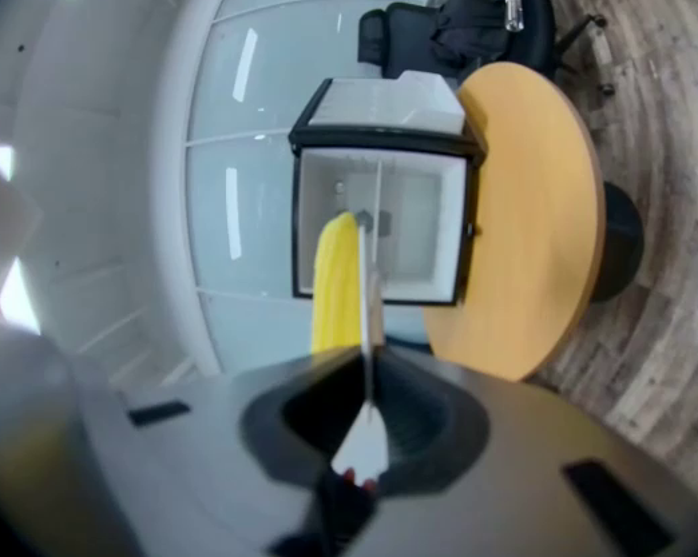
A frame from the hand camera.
**Would you say the open fridge near (387, 214) or point (515, 342) is farther from the camera? Reply in plain English.**
The open fridge near (387, 214) is further away.

**Measure how far the open fridge near (387, 214) and point (444, 254) are from each other. I need it in centimeters. Reply in plain English.**
23.2 cm

**Tell me how far into the scene point (404, 87) sits, measured from the camera. I need it in centimeters. Reply in plain English.**
Depth: 42.2 cm.

**Which would the camera see as farther away: point (514, 350) or point (210, 163)? Reply in plain English.**
Looks like point (210, 163).

